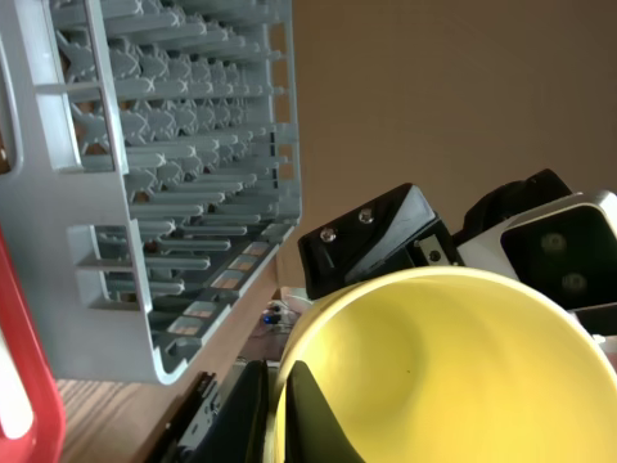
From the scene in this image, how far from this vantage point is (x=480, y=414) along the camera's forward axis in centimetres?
12.6

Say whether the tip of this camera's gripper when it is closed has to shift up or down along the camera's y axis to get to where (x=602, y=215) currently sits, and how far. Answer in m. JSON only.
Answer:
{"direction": "up", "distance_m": 0.040}

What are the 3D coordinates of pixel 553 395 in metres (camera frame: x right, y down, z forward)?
(0.063, 0.042, 0.111)

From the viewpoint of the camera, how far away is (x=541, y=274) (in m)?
0.183

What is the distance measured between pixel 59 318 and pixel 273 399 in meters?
0.262

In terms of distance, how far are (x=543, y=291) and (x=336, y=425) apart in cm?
15.4

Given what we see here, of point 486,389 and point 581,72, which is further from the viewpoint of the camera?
point 581,72

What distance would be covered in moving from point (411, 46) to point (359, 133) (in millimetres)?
167

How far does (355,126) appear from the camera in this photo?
0.778m

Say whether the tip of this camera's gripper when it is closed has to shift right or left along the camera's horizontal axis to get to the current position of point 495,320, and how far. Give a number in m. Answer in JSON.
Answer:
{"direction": "right", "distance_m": 0.058}

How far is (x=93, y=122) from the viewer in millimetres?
252

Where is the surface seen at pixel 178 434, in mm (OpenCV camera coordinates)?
(-163, 252, 506)

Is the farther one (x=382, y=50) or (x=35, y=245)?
(x=382, y=50)

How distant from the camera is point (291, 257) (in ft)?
2.852

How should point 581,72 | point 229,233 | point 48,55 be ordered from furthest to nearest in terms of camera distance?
point 581,72
point 229,233
point 48,55

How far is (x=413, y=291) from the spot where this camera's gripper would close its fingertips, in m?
0.052

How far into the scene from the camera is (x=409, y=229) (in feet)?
0.589

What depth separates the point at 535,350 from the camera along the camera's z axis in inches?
4.40

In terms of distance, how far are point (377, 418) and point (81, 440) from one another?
1.056 ft

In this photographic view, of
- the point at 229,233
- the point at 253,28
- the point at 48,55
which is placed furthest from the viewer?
the point at 253,28

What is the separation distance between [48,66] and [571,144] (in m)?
0.772

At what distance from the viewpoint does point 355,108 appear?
0.770 m

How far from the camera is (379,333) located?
14.3 centimetres

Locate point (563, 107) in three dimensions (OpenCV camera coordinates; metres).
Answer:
(0.419, -0.205, 0.712)

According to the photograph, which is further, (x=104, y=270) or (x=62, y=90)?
(x=104, y=270)

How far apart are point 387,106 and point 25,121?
2.053 ft

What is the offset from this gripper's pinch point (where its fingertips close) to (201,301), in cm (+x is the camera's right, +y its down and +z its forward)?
(-9.3, 3.1, 28.8)
